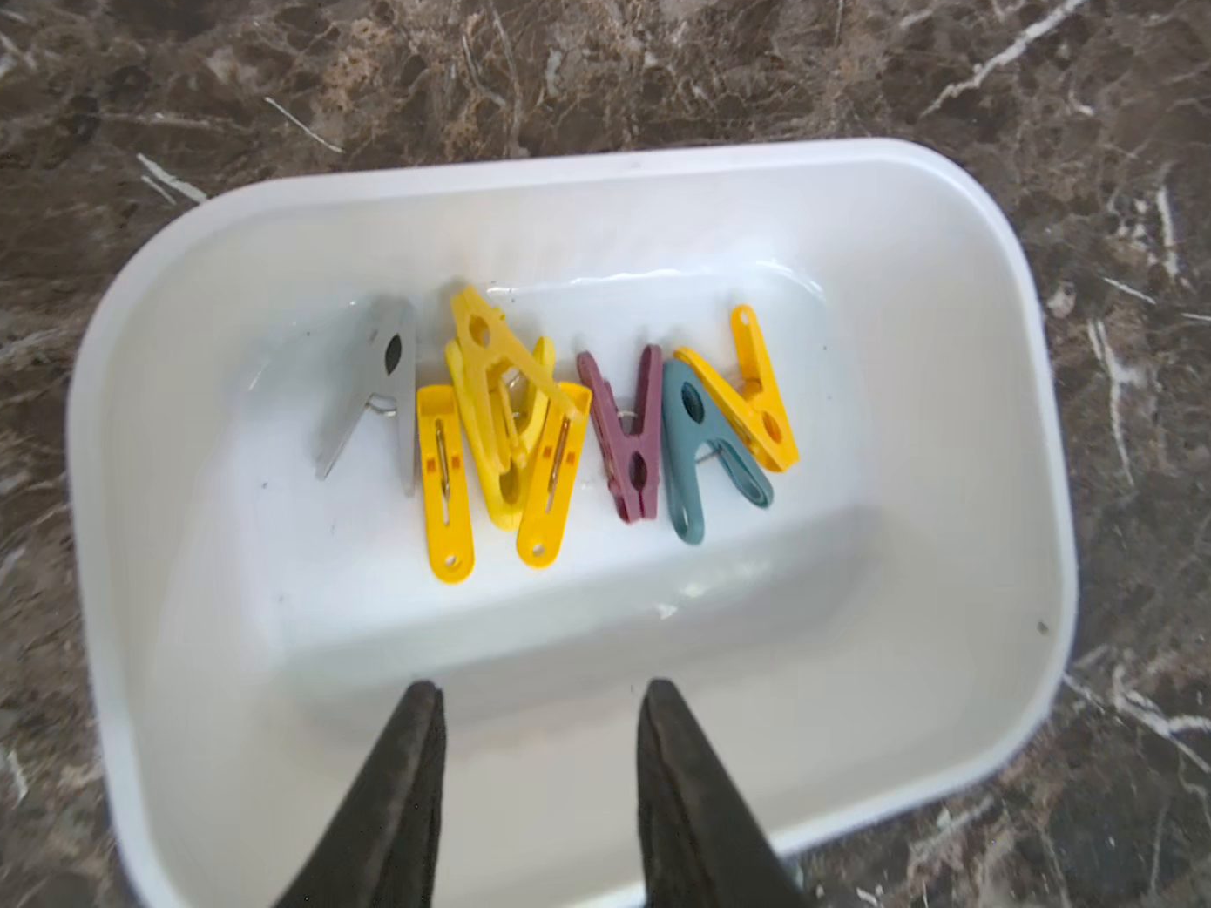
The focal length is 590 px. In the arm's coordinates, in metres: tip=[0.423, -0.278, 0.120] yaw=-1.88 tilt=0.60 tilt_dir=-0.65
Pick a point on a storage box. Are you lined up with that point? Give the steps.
Storage box: at (979, 405)
Going straight down, the gripper lands at: (472, 581)
Error right in the picture ≈ 0.151 m
Error up in the picture ≈ 0.052 m
Picture right, in the arm's axes = (cos(yaw), sin(yaw)) = (cos(-1.88), sin(-1.88)) = (-0.304, -0.953)
Picture up, in the arm's axes = (-sin(yaw), cos(yaw)) = (0.953, -0.304)
Move = error right × picture right + error up × picture up = 0.151 × (-0.304, -0.953) + 0.052 × (0.953, -0.304) = (0.004, -0.160) m
Target = tip + move = (0.423, -0.278) + (0.004, -0.160) = (0.427, -0.438) m
Distance to move = √(0.004² + (-0.160)²) = 0.160 m
Lined up (within 0.02 m)? 0.160 ≥ 0.02, so no
